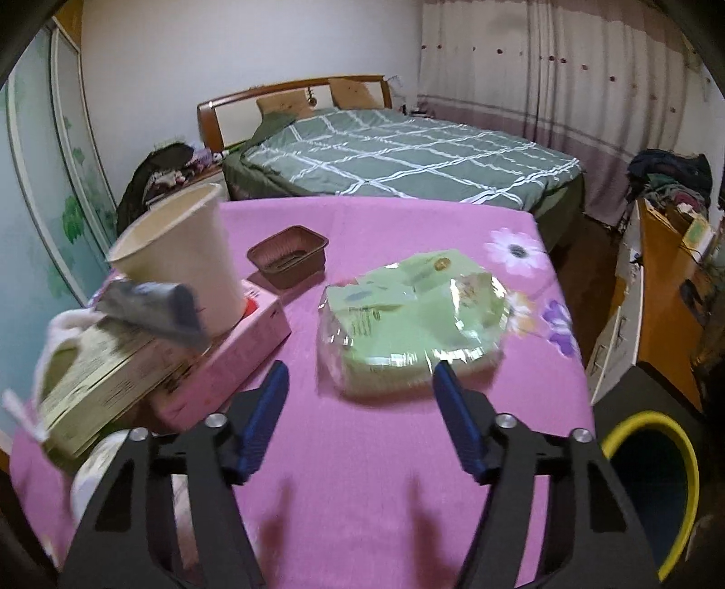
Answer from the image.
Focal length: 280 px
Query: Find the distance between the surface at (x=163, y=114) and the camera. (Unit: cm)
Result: 138.2 cm
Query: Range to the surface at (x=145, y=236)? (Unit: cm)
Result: 13.3 cm
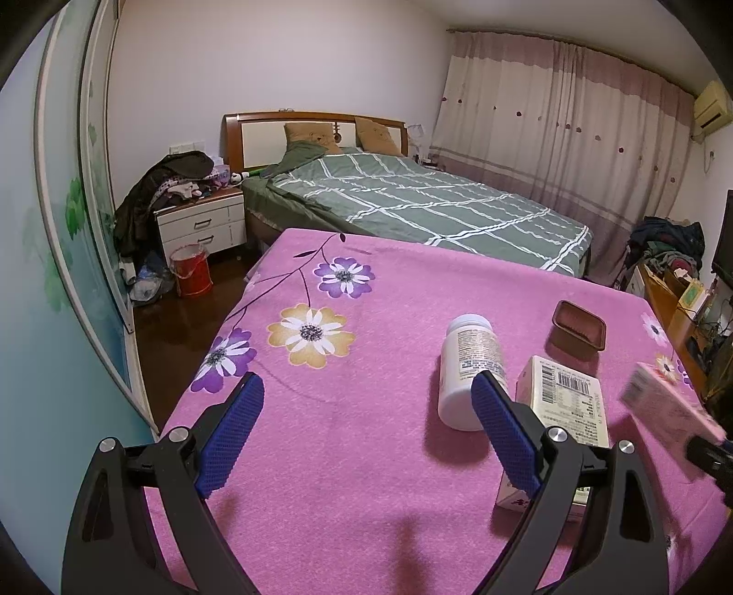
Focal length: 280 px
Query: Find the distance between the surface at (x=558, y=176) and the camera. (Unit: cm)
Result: 219.4 cm
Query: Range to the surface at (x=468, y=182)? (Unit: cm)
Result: 216.9 cm
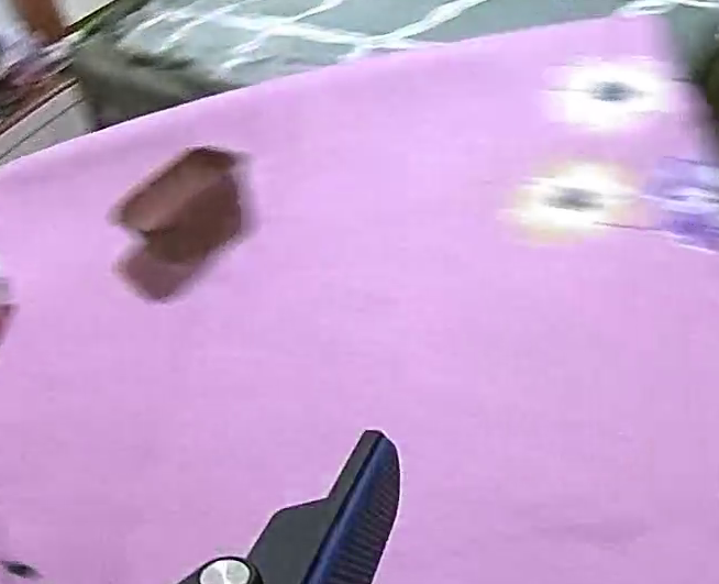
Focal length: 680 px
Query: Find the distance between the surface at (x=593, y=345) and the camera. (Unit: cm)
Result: 22.8 cm
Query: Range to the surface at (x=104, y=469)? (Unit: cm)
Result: 26.4 cm
